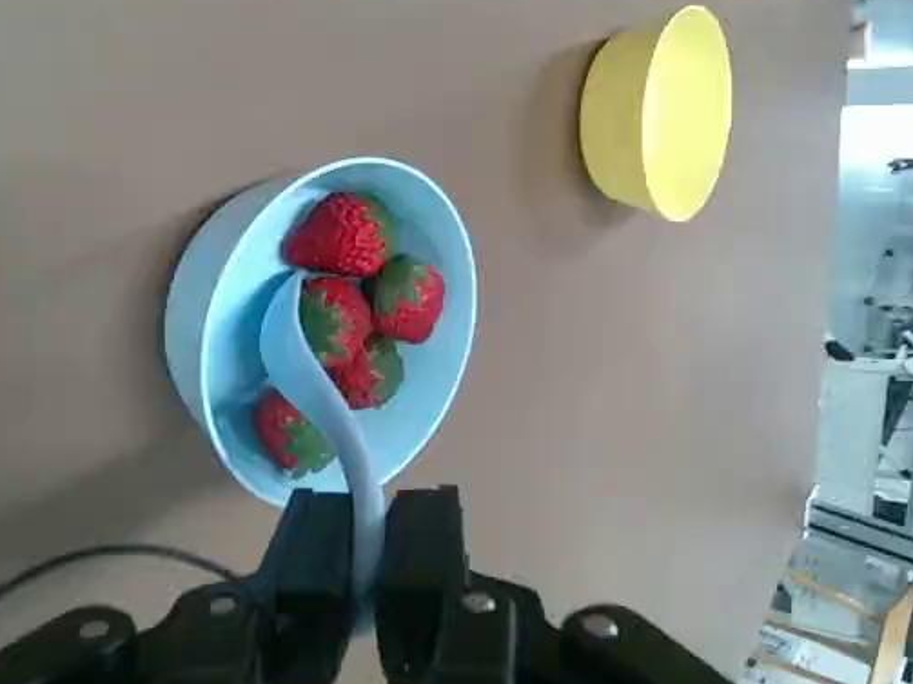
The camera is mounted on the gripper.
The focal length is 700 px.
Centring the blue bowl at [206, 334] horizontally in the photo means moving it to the right.
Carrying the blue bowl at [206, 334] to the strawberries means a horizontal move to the right in the frame.
